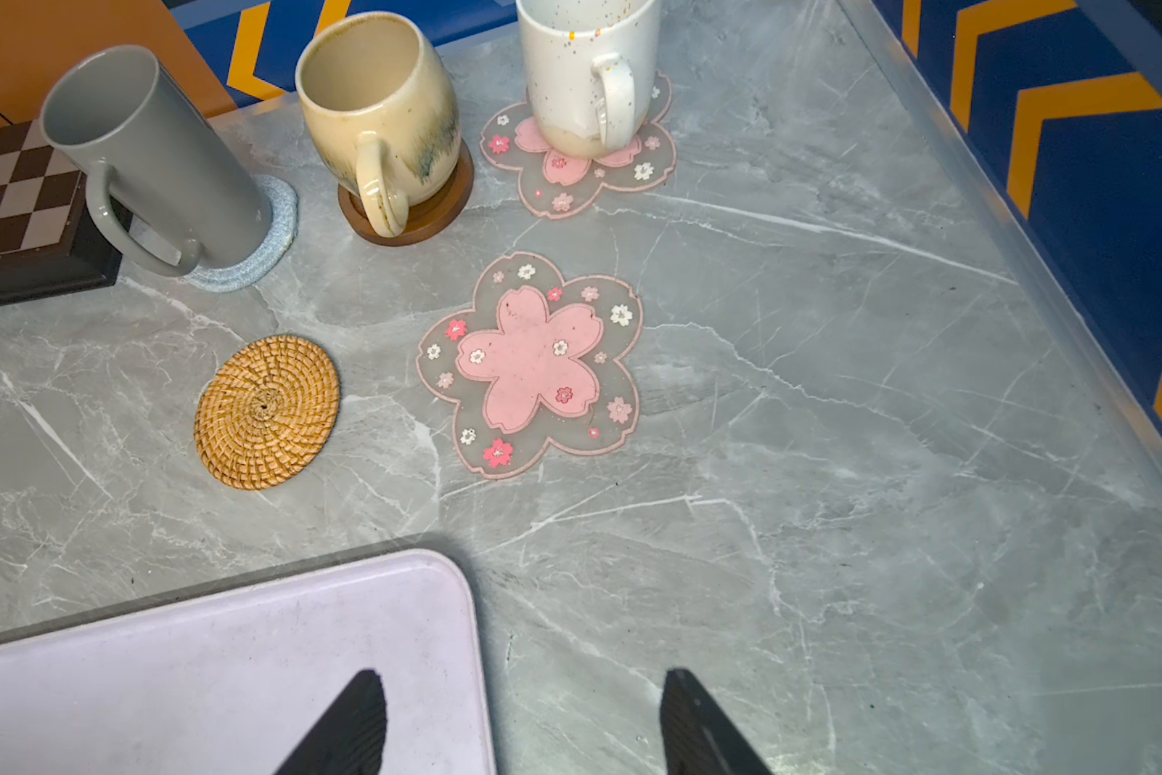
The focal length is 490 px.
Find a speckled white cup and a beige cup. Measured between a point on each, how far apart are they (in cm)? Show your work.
Speckled white cup: at (584, 62), depth ≈ 29.4 cm
Beige cup: at (379, 107), depth ≈ 29.1 cm
Gap in the image plane ≈ 12.5 cm
Depth gap = 29.4 - 29.1 = 0.3 cm
Total distance = sqrt(gap in the image plane^2 + depth gap^2) = sqrt(12.5^2 + 0.3^2) = 12.5 cm
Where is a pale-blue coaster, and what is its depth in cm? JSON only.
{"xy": [282, 227], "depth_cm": 39.5}
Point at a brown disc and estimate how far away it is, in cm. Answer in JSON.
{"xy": [443, 216], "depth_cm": 36.7}
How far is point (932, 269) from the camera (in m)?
0.30
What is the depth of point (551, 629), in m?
0.27
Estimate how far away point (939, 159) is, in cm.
32.9
